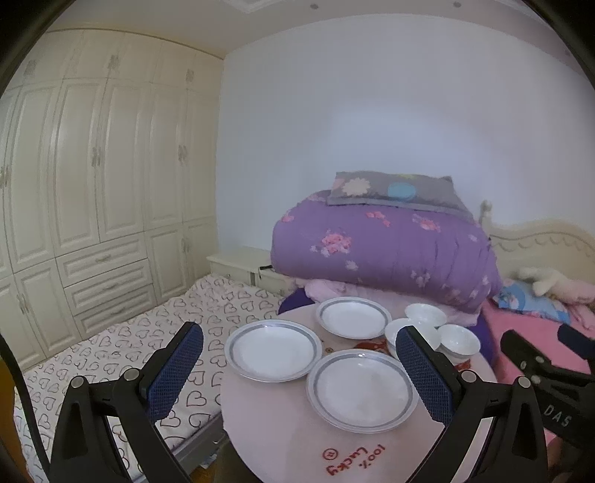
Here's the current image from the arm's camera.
### How far from the camera would you say the spot at (441, 380) is?
6.5 cm.

### Compute the depth of the spot at (397, 413) in camera coordinates.
26.8 cm.

### How far does the camera sit from the spot at (227, 58)?
113.9 cm.

### What's the camera's distance to the spot at (328, 436)?
24.1 cm.

### If I'm looking through this camera, how far away is the spot at (362, 69)?
85.6 cm.

### does the camera sit more than 40 cm from the spot at (423, 431)
Yes or no?
No.

